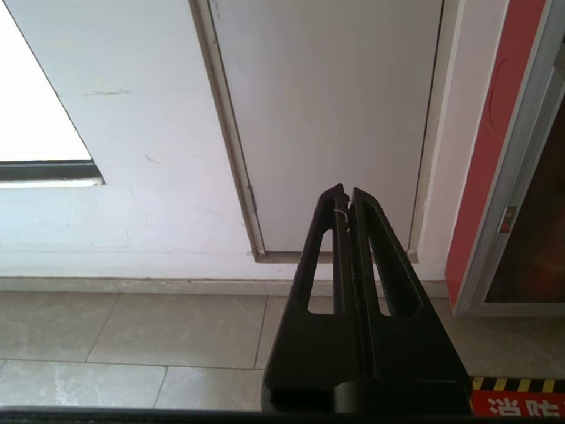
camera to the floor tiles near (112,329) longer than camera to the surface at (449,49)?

yep

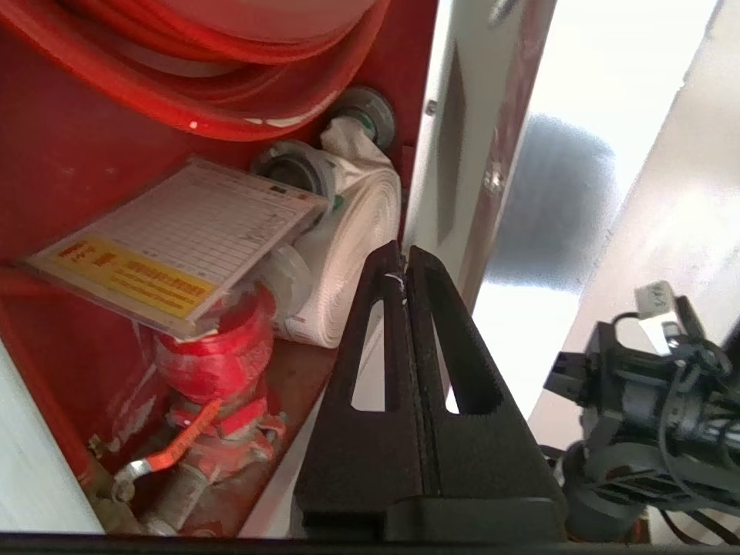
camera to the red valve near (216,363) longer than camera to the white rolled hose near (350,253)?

nope

